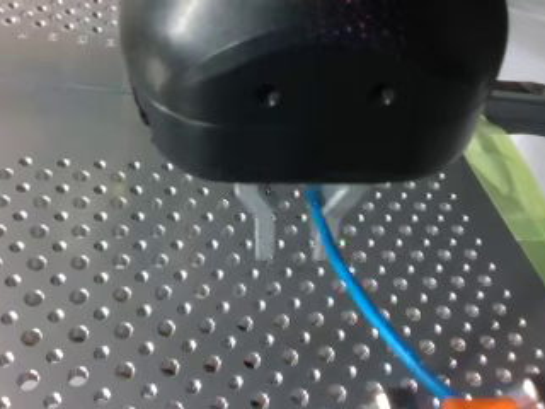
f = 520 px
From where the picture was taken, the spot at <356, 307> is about 28.7 cm away.
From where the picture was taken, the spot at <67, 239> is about 26.7 cm away.
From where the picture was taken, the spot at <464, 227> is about 35.4 cm away.
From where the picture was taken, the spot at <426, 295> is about 30.7 cm away.
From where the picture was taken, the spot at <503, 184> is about 39.6 cm away.
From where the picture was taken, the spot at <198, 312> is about 25.9 cm away.
